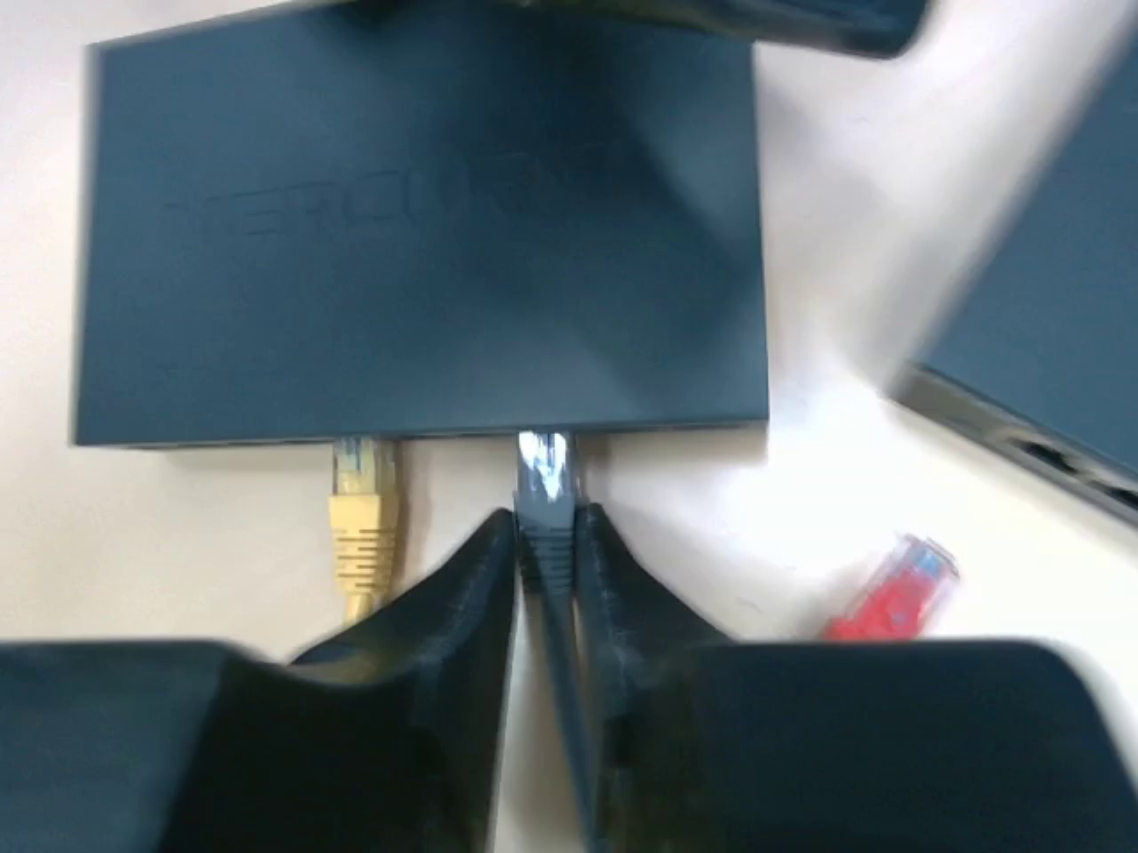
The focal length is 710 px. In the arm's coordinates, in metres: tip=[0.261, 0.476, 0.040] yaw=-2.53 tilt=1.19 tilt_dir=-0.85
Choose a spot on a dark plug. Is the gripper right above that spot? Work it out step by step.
Dark plug: pixel (546, 475)
Going straight down, the gripper lands at: (547, 521)
Error right in the picture ≈ 0.002 m
Error up in the picture ≈ 0.007 m
Picture right, in the arm's axes = (cos(yaw), sin(yaw)) = (cos(-2.53), sin(-2.53)) = (-0.819, -0.574)
Picture up, in the arm's axes = (-sin(yaw), cos(yaw)) = (0.574, -0.819)
Move = error right × picture right + error up × picture up = 0.002 × (-0.819, -0.574) + 0.007 × (0.574, -0.819) = (0.002, -0.007) m
Target = tip + move = (0.261, 0.476) + (0.002, -0.007) = (0.263, 0.469) m
Distance to move = √(0.002² + (-0.007)²) = 0.007 m
Lined up (within 0.02 m)? 0.007 < 0.02, so yes
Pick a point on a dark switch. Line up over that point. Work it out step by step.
Dark switch: pixel (427, 231)
Going straight down, the gripper lands at: (547, 521)
Error right in the picture ≈ -0.018 m
Error up in the picture ≈ 0.055 m
Picture right, in the arm's axes = (cos(yaw), sin(yaw)) = (cos(-2.53), sin(-2.53)) = (-0.819, -0.574)
Picture up, in the arm's axes = (-sin(yaw), cos(yaw)) = (0.574, -0.819)
Move = error right × picture right + error up × picture up = -0.018 × (-0.819, -0.574) + 0.055 × (0.574, -0.819) = (0.046, -0.035) m
Target = tip + move = (0.261, 0.476) + (0.046, -0.035) = (0.307, 0.441) m
Distance to move = √(0.046² + (-0.035)²) = 0.058 m
Lined up to begin with (within 0.02 m)? 0.058 ≥ 0.02, so no
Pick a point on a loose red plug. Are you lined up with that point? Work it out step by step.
Loose red plug: pixel (891, 596)
Going straight down, the gripper lands at: (547, 521)
Error right in the picture ≈ 0.066 m
Error up in the picture ≈ -0.017 m
Picture right, in the arm's axes = (cos(yaw), sin(yaw)) = (cos(-2.53), sin(-2.53)) = (-0.819, -0.574)
Picture up, in the arm's axes = (-sin(yaw), cos(yaw)) = (0.574, -0.819)
Move = error right × picture right + error up × picture up = 0.066 × (-0.819, -0.574) + (-0.017) × (0.574, -0.819) = (-0.064, -0.024) m
Target = tip + move = (0.261, 0.476) + (-0.064, -0.024) = (0.197, 0.452) m
Distance to move = √((-0.064)² + (-0.024)²) = 0.068 m
Lined up (within 0.02 m)? 0.068 ≥ 0.02, so no
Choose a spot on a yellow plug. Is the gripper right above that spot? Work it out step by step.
Yellow plug: pixel (363, 507)
Going straight down, the gripper lands at: (547, 521)
Error right in the picture ≈ -0.041 m
Error up in the picture ≈ 0.004 m
Picture right, in the arm's axes = (cos(yaw), sin(yaw)) = (cos(-2.53), sin(-2.53)) = (-0.819, -0.574)
Picture up, in the arm's axes = (-sin(yaw), cos(yaw)) = (0.574, -0.819)
Move = error right × picture right + error up × picture up = -0.041 × (-0.819, -0.574) + 0.004 × (0.574, -0.819) = (0.036, 0.020) m
Target = tip + move = (0.261, 0.476) + (0.036, 0.020) = (0.297, 0.496) m
Distance to move = √(0.036² + 0.020²) = 0.041 m
Lined up (within 0.02 m)? 0.041 ≥ 0.02, so no
